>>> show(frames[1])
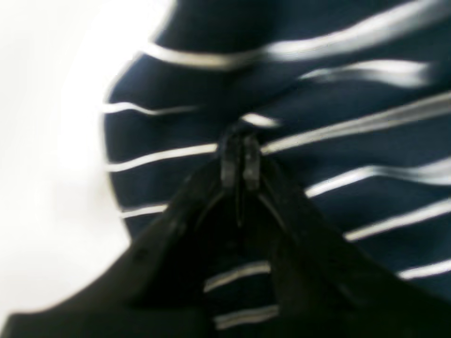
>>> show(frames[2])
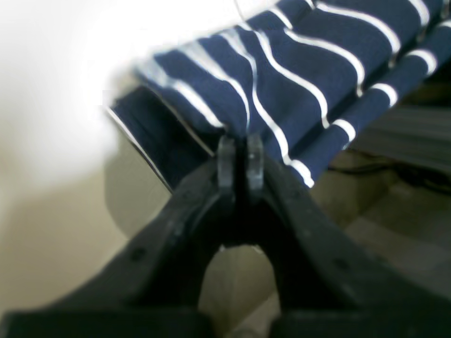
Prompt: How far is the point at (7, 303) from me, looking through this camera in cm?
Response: 18.0 cm

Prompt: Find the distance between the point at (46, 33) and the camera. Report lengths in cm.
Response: 15.2 cm

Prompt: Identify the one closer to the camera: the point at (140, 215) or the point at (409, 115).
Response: the point at (140, 215)

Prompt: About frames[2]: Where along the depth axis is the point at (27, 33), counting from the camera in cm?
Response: 14.9 cm

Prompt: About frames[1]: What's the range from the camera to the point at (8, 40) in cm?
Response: 12.4 cm

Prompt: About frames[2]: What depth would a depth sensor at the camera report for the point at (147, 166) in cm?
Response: 19.2 cm

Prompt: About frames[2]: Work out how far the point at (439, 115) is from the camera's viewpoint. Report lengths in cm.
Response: 32.7 cm

